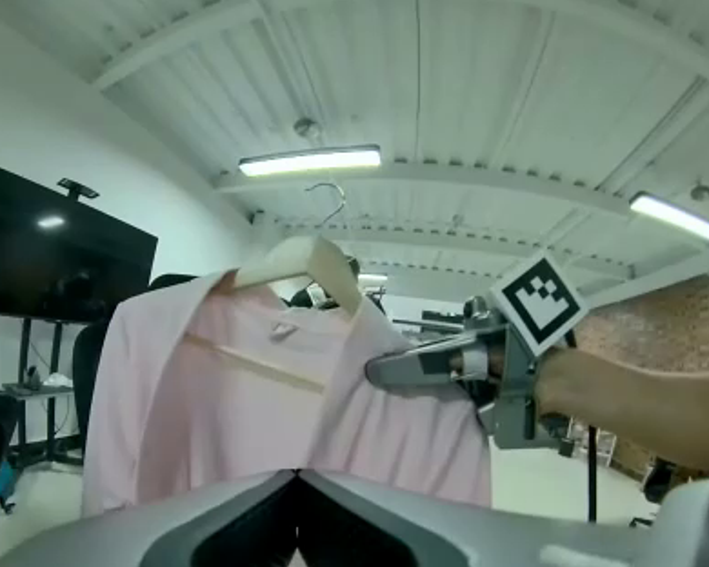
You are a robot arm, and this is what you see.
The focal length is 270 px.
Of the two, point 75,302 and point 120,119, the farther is point 120,119.
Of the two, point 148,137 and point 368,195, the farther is point 368,195.
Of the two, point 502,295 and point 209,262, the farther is point 209,262.
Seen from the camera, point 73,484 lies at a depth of 82 cm.
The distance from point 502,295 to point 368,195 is 325 cm.
